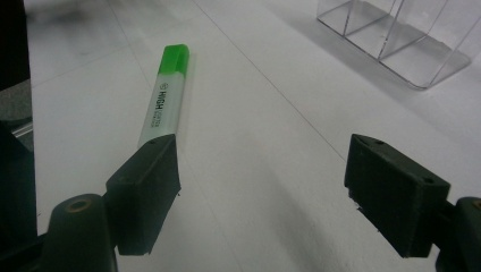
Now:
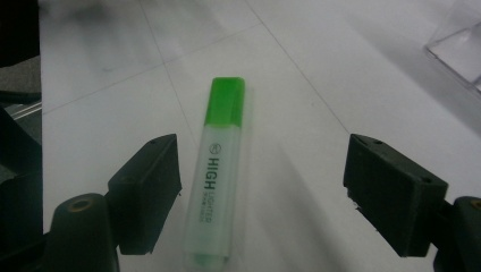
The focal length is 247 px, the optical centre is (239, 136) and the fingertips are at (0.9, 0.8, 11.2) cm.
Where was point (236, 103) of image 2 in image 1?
[181, 59]
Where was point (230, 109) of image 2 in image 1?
[175, 62]
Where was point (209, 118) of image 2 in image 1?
[160, 70]
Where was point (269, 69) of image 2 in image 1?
[208, 41]
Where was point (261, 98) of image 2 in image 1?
[201, 58]
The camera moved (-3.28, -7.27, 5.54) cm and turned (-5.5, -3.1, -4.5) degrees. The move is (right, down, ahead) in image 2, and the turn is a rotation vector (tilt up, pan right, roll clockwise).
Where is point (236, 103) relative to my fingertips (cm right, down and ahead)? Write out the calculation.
Match in image 1: (181, 59)
Lens distortion: small
Without the rotation = (181, 59) rotated by (5.5, 3.1, 4.5) degrees = (200, 29)
Disparity in y = 29 - 103 = -74 px
Pixels from centre = 29 - 136 = -107 px
Depth = (focal length * move down - pixels from centre * move ahead) / disparity = (247 * (-7.27) - (-107) * 5.54) / (-74) = (-1795.69 - (-592.78)) / (-74) = -1202.91 / (-74) = 16.3 cm
Right of the camera = (x - centre x) * depth / focal length = (236 - 239) * 16.3 / 247 = -0.2 cm
Down from the camera = (y - centre y) * depth / focal length = (103 - 136) * 16.3 / 247 = -2.2 cm
From the fingertips = (right, down, depth) - fingertips = (-0.2, -2.2, 16.3) - (0.9, 0.8, 11.2) = (-1.1, -3.0, 5.1) cm
Would the fingertips close on that exact spot? no
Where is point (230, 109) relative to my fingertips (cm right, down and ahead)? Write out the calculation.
Match in image 1: (175, 62)
Lens distortion: small
Without the rotation = (175, 62) rotated by (5.5, 3.1, 4.5) degrees = (194, 32)
Disparity in y = 32 - 109 = -77 px
Pixels from centre = 32 - 136 = -104 px
Depth = (focal length * move down - pixels from centre * move ahead) / disparity = (247 * (-7.27) - (-104) * 5.54) / (-77) = (-1795.69 - (-576.16)) / (-77) = -1219.53 / (-77) = 15.8 cm
Right of the camera = (x - centre x) * depth / focal length = (230 - 239) * 15.8 / 247 = -0.6 cm
Down from the camera = (y - centre y) * depth / focal length = (109 - 136) * 15.8 / 247 = -1.7 cm
From the fingertips = (right, down, depth) - fingertips = (-0.6, -1.7, 15.8) - (0.9, 0.8, 11.2) = (-1.5, -2.5, 4.6) cm
Would the fingertips close on that exact spot? no
